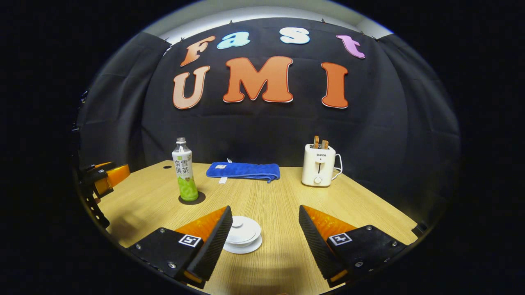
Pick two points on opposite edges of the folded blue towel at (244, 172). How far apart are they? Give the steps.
True size ≈ 35.2 cm
Edge pixels: (206, 171), (279, 173)
Size in the image = √((279 − 206)² + (173 − 171)²) = 73 px
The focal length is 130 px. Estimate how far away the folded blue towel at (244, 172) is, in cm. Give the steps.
Distance = focal length × true size ÷ size in the image = 130 × 35.2 ÷ 73 = 62.7 cm
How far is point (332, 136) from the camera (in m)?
0.687
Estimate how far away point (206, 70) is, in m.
0.614
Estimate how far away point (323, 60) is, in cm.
55.9
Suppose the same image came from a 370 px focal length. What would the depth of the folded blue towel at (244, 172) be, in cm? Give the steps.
Distance = focal length × true size ÷ size in the image = 370 × 35.2 ÷ 73 = 178.4 cm
